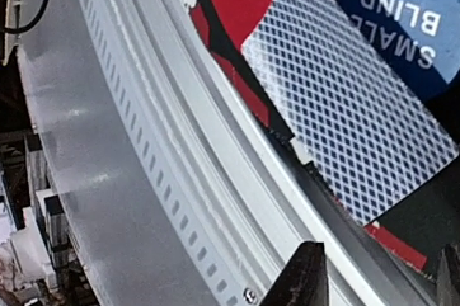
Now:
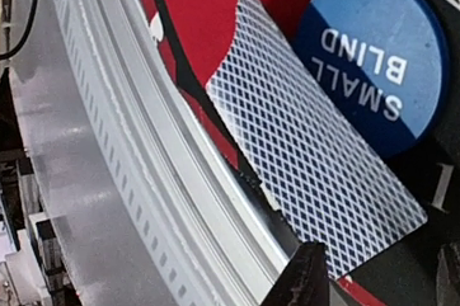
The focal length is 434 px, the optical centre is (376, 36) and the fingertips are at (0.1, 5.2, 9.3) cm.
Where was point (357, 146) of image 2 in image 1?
[395, 90]
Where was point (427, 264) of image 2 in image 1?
[454, 204]
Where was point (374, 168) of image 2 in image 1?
[410, 109]
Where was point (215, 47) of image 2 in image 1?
[251, 11]
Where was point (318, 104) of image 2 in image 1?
[358, 55]
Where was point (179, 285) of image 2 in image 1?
[199, 247]
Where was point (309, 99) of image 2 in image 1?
[349, 51]
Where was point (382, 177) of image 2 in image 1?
[417, 118]
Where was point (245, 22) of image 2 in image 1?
out of view
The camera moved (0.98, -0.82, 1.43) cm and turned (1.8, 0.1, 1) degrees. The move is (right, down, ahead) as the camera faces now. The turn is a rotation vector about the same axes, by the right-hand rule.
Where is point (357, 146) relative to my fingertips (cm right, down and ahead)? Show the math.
Same point in image 1: (395, 90)
Lens distortion: small
With the camera's turn undone = (395, 90) rotated by (-1.8, -0.1, -1) degrees = (395, 104)
Disparity in y = 104 - 146 = -42 px
Pixels from centre = 104 - 36 = 68 px
Depth = (focal length × move down - pixels from centre × move ahead) / disparity = (434 × (-0.82) - 68 × 1.43) / (-42) = (-355.88 - 97.24) / (-42) = -453.12 / (-42) = 10.8 cm
Right of the camera = (x - centre x) × depth / focal length = (357 - 376) × 10.8 / 434 = -0.5 cm
Down from the camera = (y - centre y) × depth / focal length = (146 - 36) × 10.8 / 434 = 2.7 cm
Offset = (right, down, depth) - fingertips = (-0.5, 2.7, 10.8) - (0.1, 5.2, 9.3) = (-0.6, -2.5, 1.5) cm
Would the fingertips close on that exact spot? no
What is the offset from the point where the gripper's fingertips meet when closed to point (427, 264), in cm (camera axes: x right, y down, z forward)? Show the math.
Same point in image 1: (454, 204)
Lens distortion: too large to triangulate
Depth by eye ≈ 10.5 cm
Right of the camera ≈ 1.4 cm
Down from the camera ≈ 6.1 cm
Offset = (right, down, depth) - fingertips = (1.4, 6.1, 10.5) - (0.1, 5.2, 9.3) = (1.3, 0.9, 1.2) cm
Would the fingertips close on that exact spot? maybe
